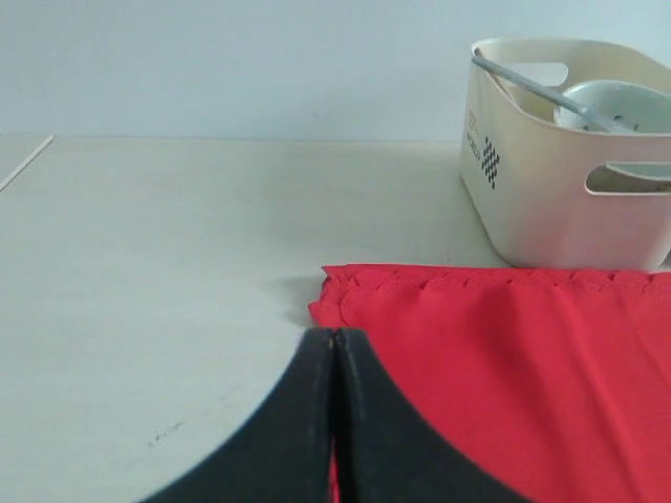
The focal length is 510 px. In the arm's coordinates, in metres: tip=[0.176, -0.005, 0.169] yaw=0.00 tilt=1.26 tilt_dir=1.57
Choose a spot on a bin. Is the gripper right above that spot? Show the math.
Bin: at (546, 200)
Spot straight below the gripper: below the picture
Error right in the picture ≈ 0.166 m
Error up in the picture ≈ 0.260 m
Picture right, in the arm's axes = (cos(yaw), sin(yaw)) = (cos(0.00), sin(0.00)) = (1.000, 0.000)
Picture up, in the arm's axes = (-sin(yaw), cos(yaw)) = (0.000, 1.000)
Move = error right * picture right + error up * picture up = 0.166 * (1.000, 0.000) + 0.260 * (0.000, 1.000) = (0.166, 0.260) m
Target = tip + move = (0.176, -0.005) + (0.166, 0.260) = (0.342, 0.255) m
Length of the move = sqrt(0.166^2 + 0.260^2) = 0.308 m
Lined up (within 0.02 m)? 0.308 >= 0.02, so no
